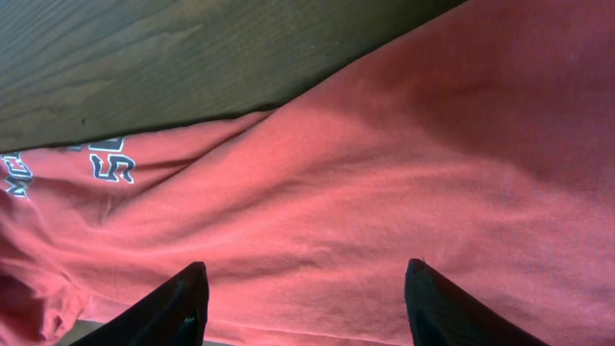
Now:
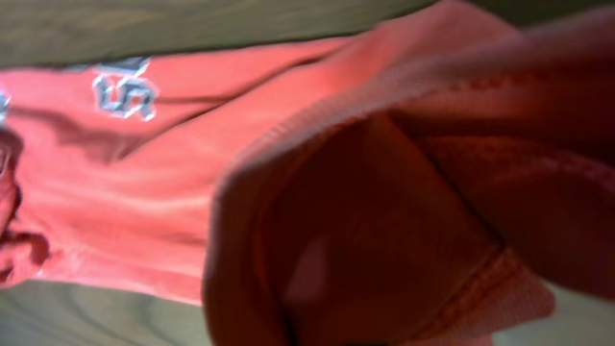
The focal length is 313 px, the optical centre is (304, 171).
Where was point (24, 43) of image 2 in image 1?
[28, 130]
